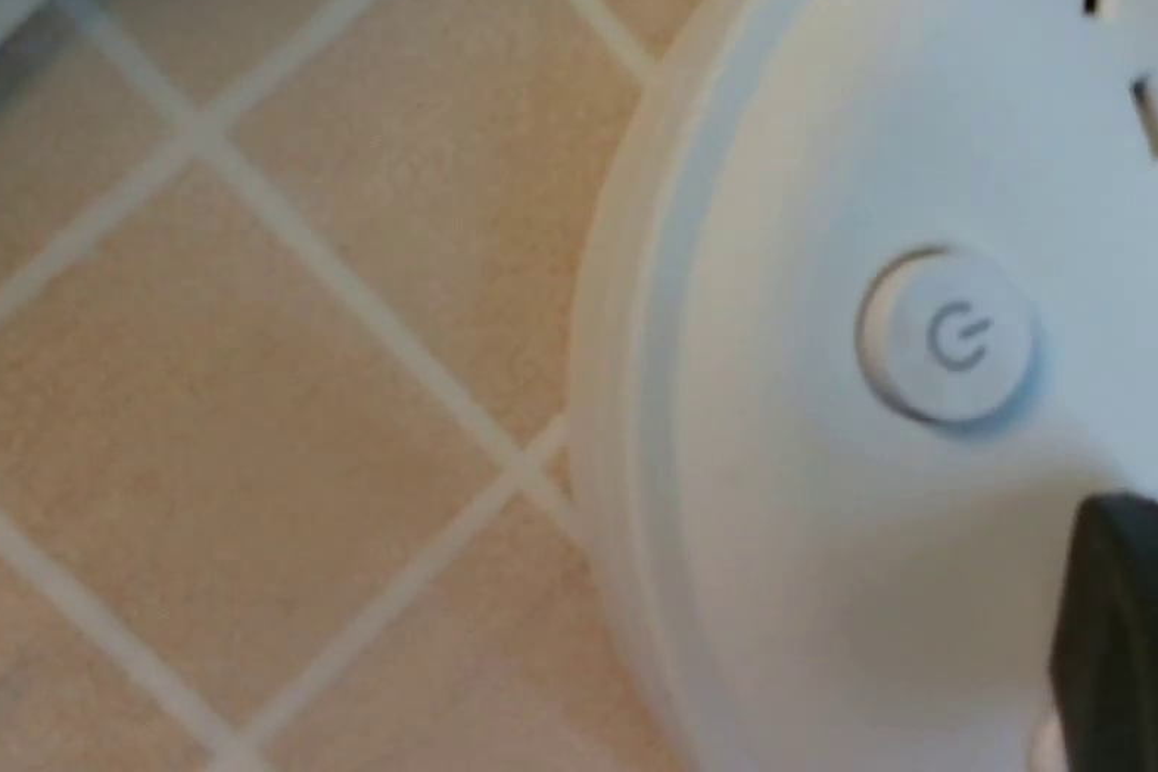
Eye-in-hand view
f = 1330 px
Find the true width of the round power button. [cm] About 1.6 cm.
